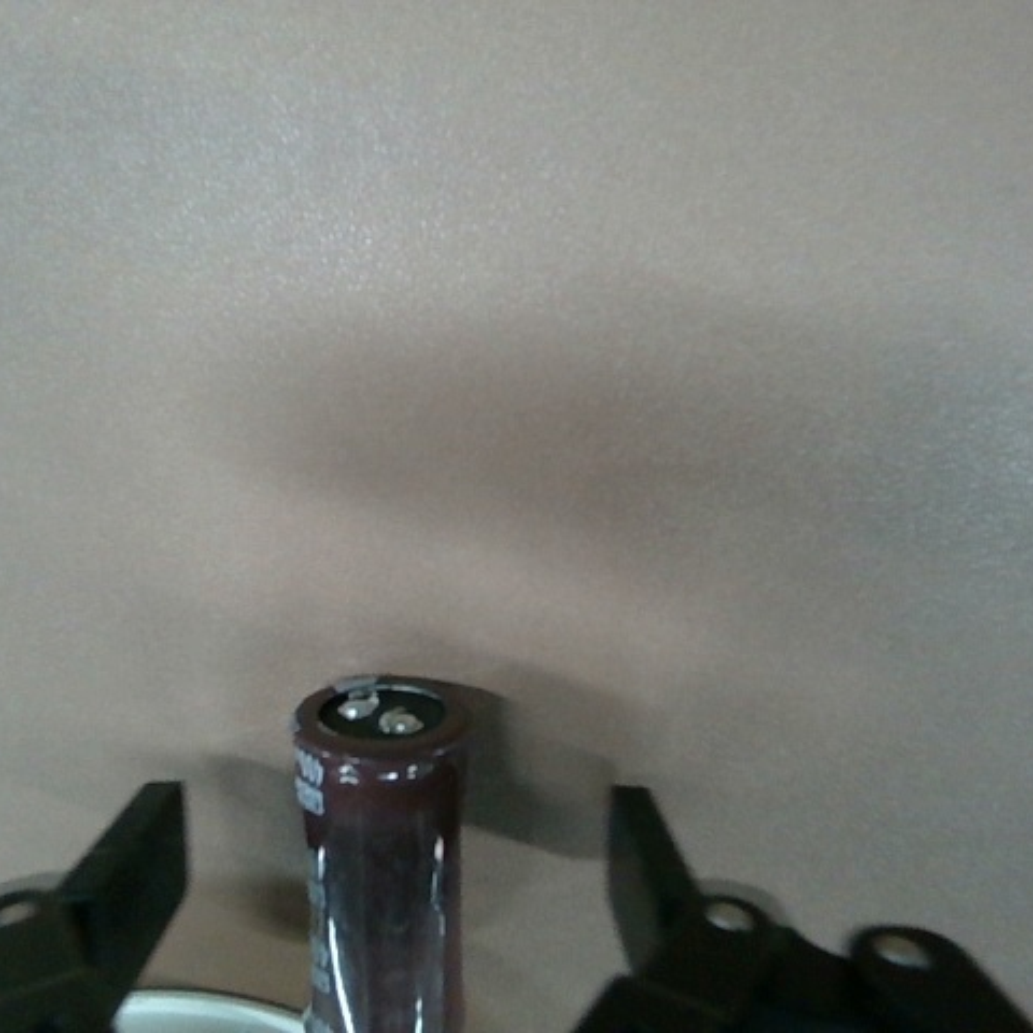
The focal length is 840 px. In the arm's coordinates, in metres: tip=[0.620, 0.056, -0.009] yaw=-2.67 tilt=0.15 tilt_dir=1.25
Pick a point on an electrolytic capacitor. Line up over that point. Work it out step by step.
Electrolytic capacitor: at (381, 859)
Going straight down, the gripper lands at: (395, 840)
Error right in the picture ≈ 0.004 m
Error up in the picture ≈ 0.017 m (measured parallel to the ground, though from here the point appears below the landing spot)
Picture right, in the arm's axes = (cos(yaw), sin(yaw)) = (cos(-2.67), sin(-2.67)) = (-0.891, -0.454)
Picture up, in the arm's axes = (-sin(yaw), cos(yaw)) = (0.454, -0.891)
Move = error right × picture right + error up × picture up = 0.004 × (-0.891, -0.454) + 0.017 × (0.454, -0.891) = (0.004, -0.017) m
Goal = tip + move = (0.620, 0.056) + (0.004, -0.017) = (0.624, 0.039) m
Length of the move = √(0.004² + (-0.017)²) = 0.017 m
Lined up to begin with (within 0.02 m)? 0.017 < 0.02, so yes
